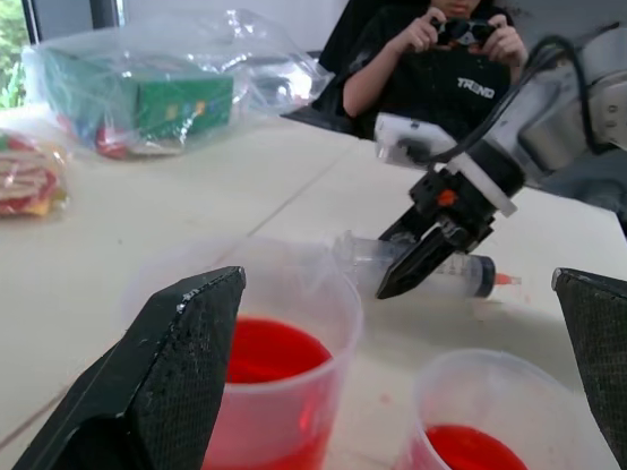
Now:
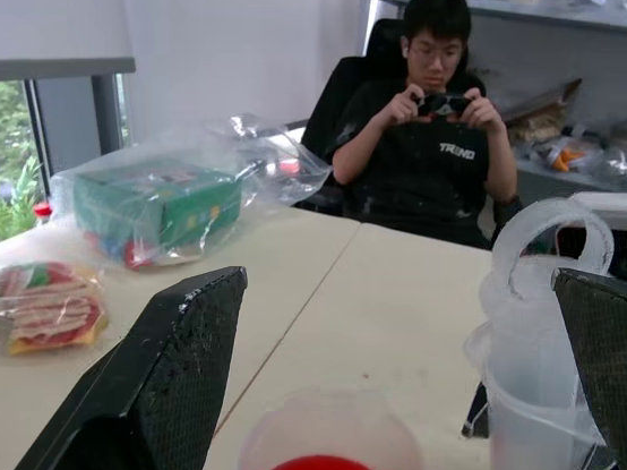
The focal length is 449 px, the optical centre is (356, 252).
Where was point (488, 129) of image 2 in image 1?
[511, 64]
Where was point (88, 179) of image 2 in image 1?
[59, 53]
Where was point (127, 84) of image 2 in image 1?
out of view
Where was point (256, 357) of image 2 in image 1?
[220, 244]
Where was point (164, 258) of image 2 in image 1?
[138, 145]
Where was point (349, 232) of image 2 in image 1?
[341, 148]
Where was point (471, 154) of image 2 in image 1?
[490, 93]
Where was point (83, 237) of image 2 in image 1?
[55, 120]
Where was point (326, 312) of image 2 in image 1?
[305, 212]
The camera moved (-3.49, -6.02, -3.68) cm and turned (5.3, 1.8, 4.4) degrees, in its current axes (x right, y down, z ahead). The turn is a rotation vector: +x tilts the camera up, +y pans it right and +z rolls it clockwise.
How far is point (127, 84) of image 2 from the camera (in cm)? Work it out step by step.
In image 1: out of view, so can't triangulate
Depth by eye ≈ 89.7 cm
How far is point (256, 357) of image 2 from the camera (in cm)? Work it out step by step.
In image 1: (220, 244)
Lens distortion: small
Without the rotation = (220, 244) rotated by (-5.3, -1.8, -4.4) degrees = (205, 297)
Shift in y = 297 − 357 = -60 px
Pixels from centre = 297 − 252 = 45 px
Depth = (focal length × move down − pixels from centre × move ahead) ÷ shift = (449 × (-6.02) − 45 × (-3.68)) ÷ (-60) = (-2702.98 − (-165.6)) ÷ (-60) = -2537.38 ÷ (-60) = 42.3 cm
